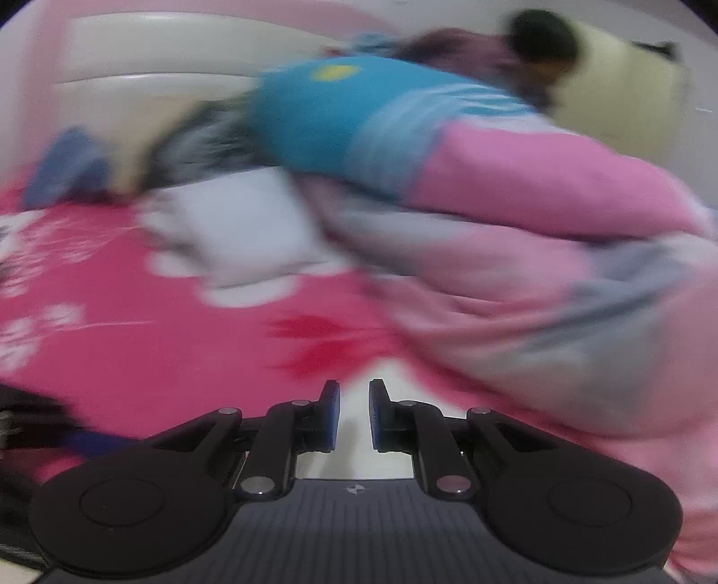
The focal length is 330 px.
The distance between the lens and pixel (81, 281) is 26 centimeters.
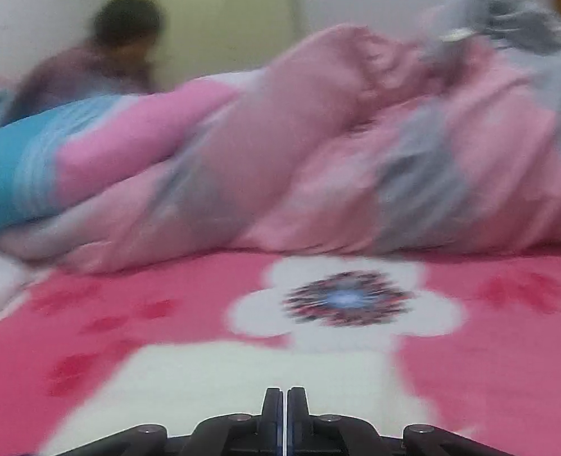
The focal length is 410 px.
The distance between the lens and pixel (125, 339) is 41 centimeters.
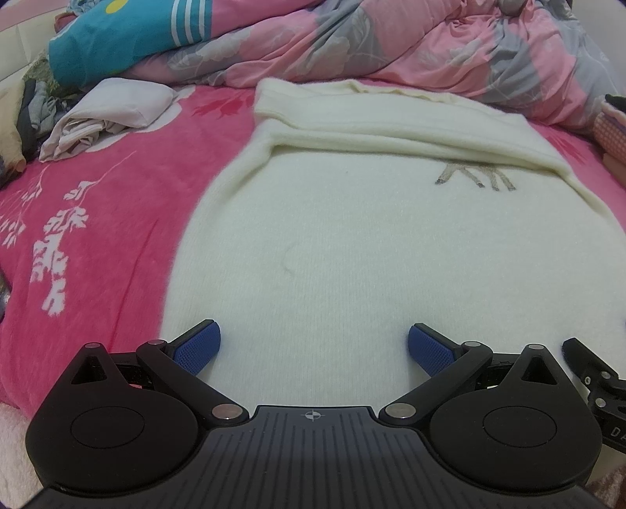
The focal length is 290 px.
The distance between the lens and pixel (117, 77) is 42 centimeters.
